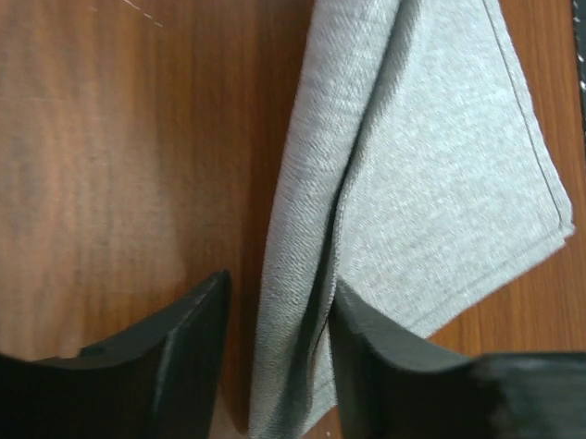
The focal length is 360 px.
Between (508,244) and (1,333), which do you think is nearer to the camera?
(1,333)

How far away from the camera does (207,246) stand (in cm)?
15.0

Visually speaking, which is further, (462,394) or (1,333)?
(1,333)

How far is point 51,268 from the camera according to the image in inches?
4.99

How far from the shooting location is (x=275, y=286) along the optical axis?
0.415 ft

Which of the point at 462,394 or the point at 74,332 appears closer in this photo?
the point at 462,394

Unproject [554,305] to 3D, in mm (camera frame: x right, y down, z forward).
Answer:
(181, 59, 243)

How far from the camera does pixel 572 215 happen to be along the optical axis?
26.4 cm

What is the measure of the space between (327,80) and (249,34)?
0.079 meters

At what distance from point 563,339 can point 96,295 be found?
28.7cm

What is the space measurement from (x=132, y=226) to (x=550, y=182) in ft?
0.880

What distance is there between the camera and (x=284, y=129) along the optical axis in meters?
0.172

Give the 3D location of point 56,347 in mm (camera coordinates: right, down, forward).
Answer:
(-82, 45, 125)

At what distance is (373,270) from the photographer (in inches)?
7.05

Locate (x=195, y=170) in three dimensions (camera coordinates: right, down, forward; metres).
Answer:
(-0.041, -0.021, 0.152)

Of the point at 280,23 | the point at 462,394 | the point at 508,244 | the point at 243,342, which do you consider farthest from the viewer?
the point at 508,244

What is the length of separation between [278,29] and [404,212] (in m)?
0.112

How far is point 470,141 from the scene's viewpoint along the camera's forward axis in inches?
8.57

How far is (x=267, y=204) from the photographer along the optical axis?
16.4cm

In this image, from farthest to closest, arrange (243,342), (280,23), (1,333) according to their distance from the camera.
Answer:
(280,23)
(243,342)
(1,333)

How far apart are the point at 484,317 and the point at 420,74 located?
0.488ft

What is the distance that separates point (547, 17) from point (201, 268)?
1.068 ft

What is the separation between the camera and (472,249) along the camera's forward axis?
208 mm
